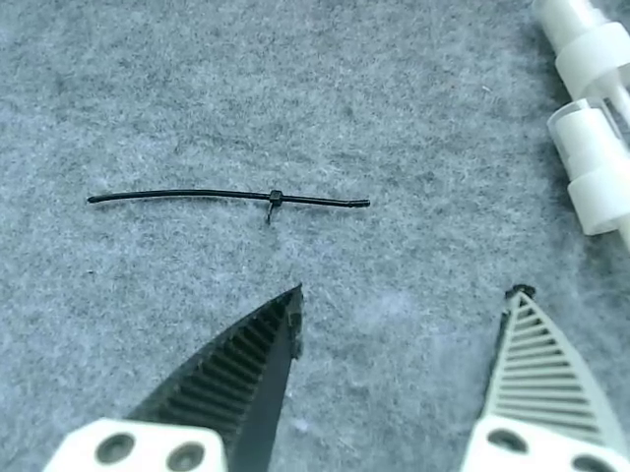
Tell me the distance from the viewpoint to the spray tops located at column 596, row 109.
It's roughly 14.3cm from the lens.

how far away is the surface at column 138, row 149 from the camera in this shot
Roughly 18.0cm from the viewpoint.

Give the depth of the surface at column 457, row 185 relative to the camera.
Maybe 15.8cm.

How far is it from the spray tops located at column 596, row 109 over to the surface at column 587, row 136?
approx 1.1cm

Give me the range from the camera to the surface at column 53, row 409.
15.8cm from the camera.

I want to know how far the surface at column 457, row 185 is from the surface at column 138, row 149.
Somewhere around 12.5cm.

